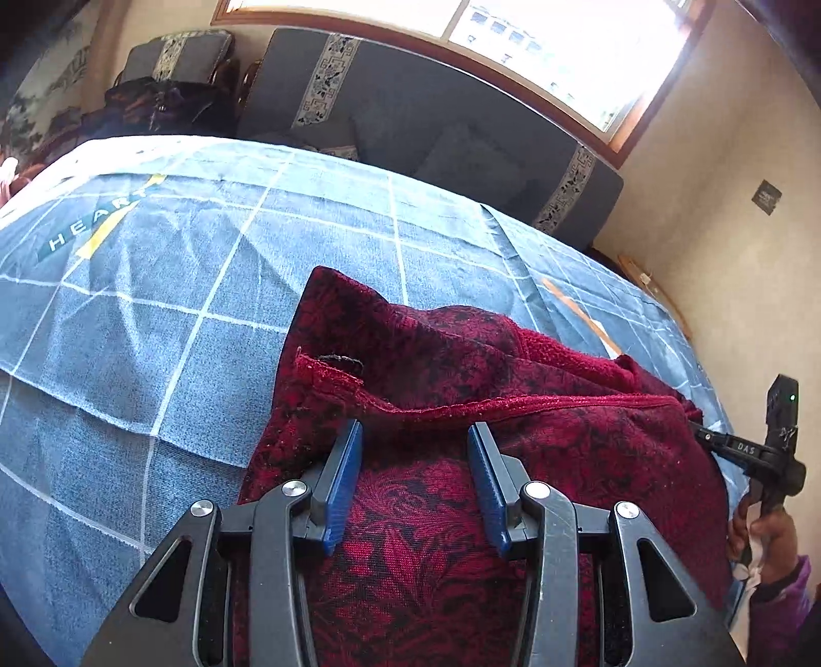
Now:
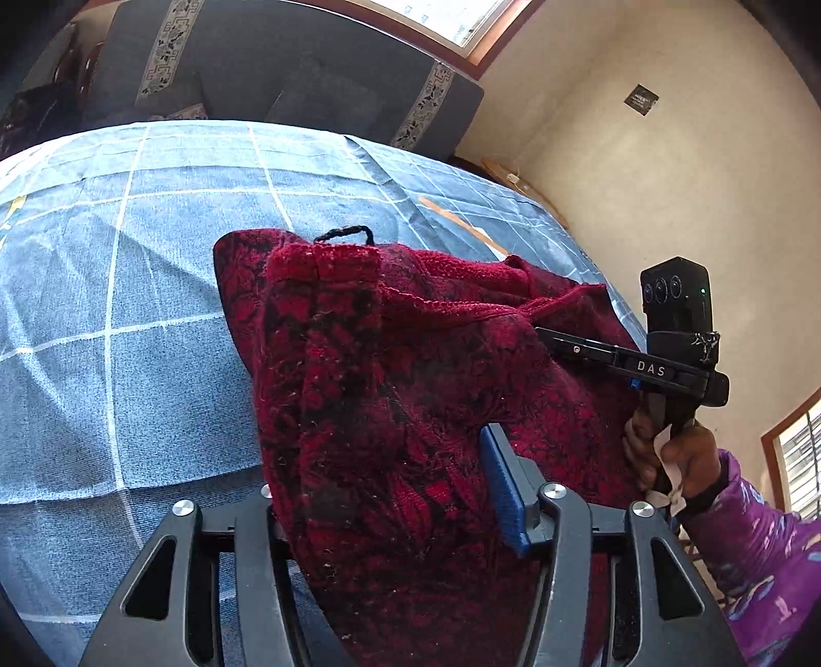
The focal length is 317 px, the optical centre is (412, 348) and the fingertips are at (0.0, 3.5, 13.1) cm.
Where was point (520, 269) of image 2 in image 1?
[628, 370]
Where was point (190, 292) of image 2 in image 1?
[289, 307]
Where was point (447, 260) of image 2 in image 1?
[551, 345]
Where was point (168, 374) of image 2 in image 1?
[241, 368]
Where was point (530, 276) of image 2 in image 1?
[637, 380]
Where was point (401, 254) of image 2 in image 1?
[501, 327]
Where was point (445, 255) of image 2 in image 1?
[550, 340]
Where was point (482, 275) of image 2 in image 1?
[584, 367]
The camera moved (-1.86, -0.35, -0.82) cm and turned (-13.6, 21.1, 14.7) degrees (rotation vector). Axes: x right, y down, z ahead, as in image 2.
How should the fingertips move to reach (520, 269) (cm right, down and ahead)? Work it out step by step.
In image 1: (628, 370)
Lens distortion: too large to triangulate
Estimated depth ≈ 32.5 cm
Right of the camera ≈ 11.9 cm
Down from the camera ≈ -8.7 cm
Offset = (right, down, depth) - fingertips = (11.9, -8.7, 32.5) - (0.0, 3.5, 13.1) = (11.9, -12.2, 19.4) cm
Is that point where the fingertips would close? no
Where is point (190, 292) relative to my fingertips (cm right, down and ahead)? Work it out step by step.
In image 1: (289, 307)
Lens distortion: too large to triangulate
Estimated depth ≈ 13.7 cm
Right of the camera ≈ -11.8 cm
Down from the camera ≈ -3.0 cm
Offset = (right, down, depth) - fingertips = (-11.8, -3.0, 13.7) - (0.0, 3.5, 13.1) = (-11.8, -6.5, 0.6) cm
Is that point where the fingertips would close? no
